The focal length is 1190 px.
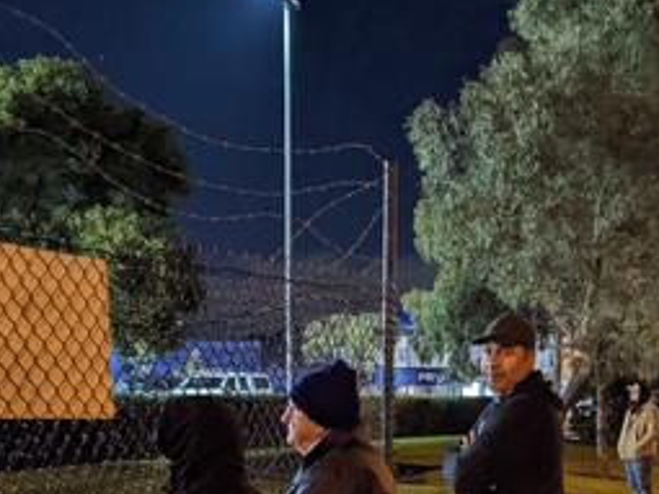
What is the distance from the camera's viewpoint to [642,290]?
1963 cm

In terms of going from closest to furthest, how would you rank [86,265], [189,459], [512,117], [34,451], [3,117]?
[189,459], [86,265], [34,451], [3,117], [512,117]

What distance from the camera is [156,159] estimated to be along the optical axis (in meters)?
18.9

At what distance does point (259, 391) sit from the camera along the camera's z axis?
6210 millimetres

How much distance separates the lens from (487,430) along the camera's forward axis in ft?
15.4

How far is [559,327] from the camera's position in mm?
20179

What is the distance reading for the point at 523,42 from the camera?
21.9 metres

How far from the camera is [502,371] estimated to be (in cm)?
486

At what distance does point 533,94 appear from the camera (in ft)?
62.6

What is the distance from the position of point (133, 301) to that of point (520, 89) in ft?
47.1

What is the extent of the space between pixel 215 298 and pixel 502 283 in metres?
15.2

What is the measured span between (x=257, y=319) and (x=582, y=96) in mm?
14743

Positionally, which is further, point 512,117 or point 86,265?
point 512,117

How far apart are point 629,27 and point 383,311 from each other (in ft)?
50.5

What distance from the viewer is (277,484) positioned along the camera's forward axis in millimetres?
8064

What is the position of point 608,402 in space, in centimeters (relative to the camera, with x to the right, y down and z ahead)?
(759, 422, 3222)

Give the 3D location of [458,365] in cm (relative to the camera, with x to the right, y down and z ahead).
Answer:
(289, 266, 2650)

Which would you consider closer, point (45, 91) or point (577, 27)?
point (45, 91)

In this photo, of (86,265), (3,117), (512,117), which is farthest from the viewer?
(512,117)

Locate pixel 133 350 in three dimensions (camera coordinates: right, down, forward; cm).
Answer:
(-91, 48, 547)

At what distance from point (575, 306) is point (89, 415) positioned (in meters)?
16.7

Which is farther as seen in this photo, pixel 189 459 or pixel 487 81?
pixel 487 81

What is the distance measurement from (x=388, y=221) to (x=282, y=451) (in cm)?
139
